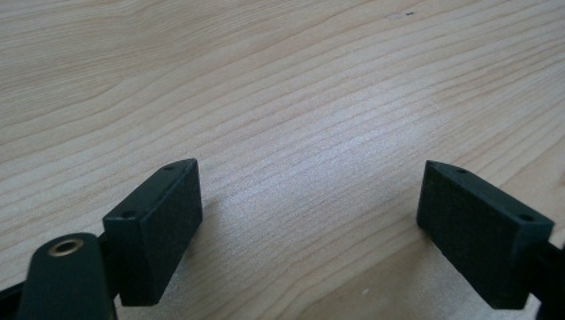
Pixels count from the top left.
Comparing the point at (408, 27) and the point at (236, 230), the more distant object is the point at (408, 27).
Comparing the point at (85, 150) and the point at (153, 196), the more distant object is the point at (85, 150).
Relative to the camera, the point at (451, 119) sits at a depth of 129 mm.
